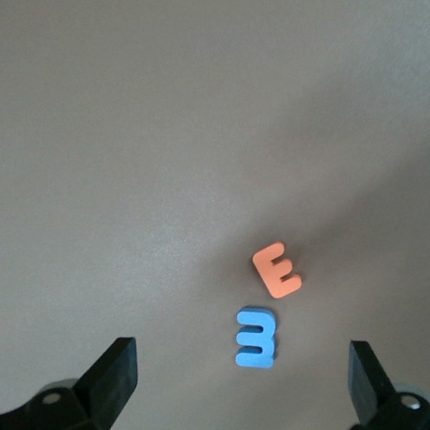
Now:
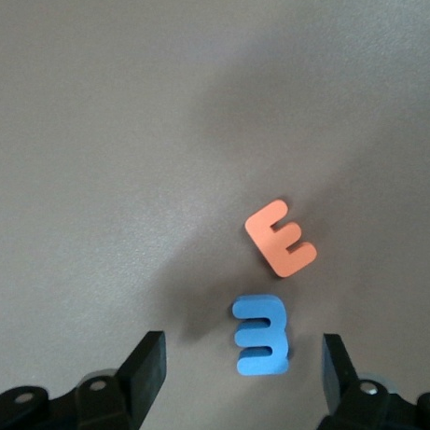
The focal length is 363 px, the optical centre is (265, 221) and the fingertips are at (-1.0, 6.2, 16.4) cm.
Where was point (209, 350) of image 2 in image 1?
[216, 344]
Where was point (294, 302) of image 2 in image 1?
[282, 317]
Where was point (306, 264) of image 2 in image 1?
[293, 290]
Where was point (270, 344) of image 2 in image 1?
[261, 345]
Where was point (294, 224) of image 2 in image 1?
[288, 261]
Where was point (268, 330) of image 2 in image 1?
[261, 335]
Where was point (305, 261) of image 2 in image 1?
[293, 288]
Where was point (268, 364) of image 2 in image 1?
[258, 359]
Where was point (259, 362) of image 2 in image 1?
[252, 357]
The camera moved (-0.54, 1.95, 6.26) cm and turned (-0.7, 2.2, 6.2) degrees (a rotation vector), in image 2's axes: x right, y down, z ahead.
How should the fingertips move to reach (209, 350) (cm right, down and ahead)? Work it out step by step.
Same point in image 1: (216, 344)
Lens distortion: small
With the camera's turn undone = (216, 344) rotated by (0.7, -2.2, -6.2) degrees = (215, 345)
Disparity in x = 215 - 209 = 6 px, too small to triangulate
Depth by eye: about 17.5 cm
Right of the camera = (x - centre x) * depth / focal length = (209 - 265) * 17.5 / 363 = -2.7 cm
Down from the camera = (y - centre y) * depth / focal length = (350 - 221) * 17.5 / 363 = 6.2 cm
Offset = (right, down, depth) - fingertips = (-2.7, 6.2, 17.5) - (-1.0, 6.2, 16.4) = (-1.7, 0.0, 1.1) cm
Between the fingers? maybe
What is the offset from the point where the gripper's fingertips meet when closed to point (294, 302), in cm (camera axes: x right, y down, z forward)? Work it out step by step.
Same point in image 1: (282, 317)
Lens distortion: small
With the camera's turn undone = (282, 317) rotated by (0.7, -2.2, -6.2) degrees = (278, 310)
Disparity in x = 278 - 294 = -16 px
Pixels from centre = 278 - 265 = 13 px
Depth = (focal length * move right - pixels from centre * move ahead) / disparity = (363 * (-0.54) - 13 * 6.26) / (-16) = (-196.02 - 81.38) / (-16) = -277.4 / (-16) = 17.3 cm
Right of the camera = (x - centre x) * depth / focal length = (294 - 265) * 17.3 / 363 = 1.4 cm
Down from the camera = (y - centre y) * depth / focal length = (302 - 221) * 17.3 / 363 = 3.9 cm
Offset = (right, down, depth) - fingertips = (1.4, 3.9, 17.3) - (-1.0, 6.2, 16.4) = (2.4, -2.3, 0.9) cm
Between the fingers? no
